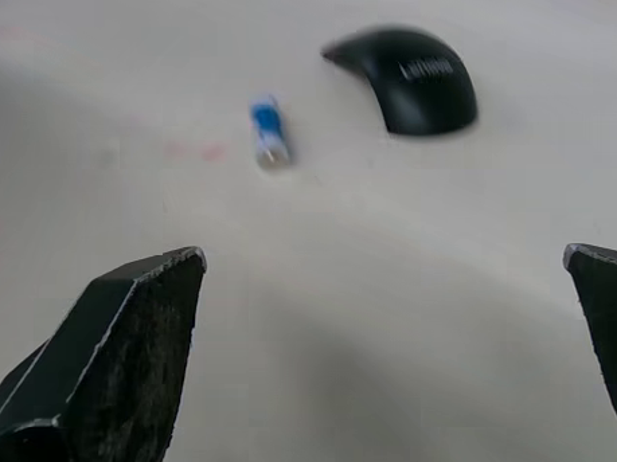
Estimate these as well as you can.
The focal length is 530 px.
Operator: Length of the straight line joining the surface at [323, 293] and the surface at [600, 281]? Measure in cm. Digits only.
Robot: 8.5
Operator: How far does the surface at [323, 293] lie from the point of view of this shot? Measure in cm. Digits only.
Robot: 15.9
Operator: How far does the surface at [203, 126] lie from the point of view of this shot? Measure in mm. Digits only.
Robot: 240
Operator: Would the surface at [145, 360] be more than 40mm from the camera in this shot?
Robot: Yes.
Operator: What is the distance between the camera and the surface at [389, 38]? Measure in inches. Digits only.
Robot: 10.4
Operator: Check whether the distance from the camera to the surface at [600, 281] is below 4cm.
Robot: No.
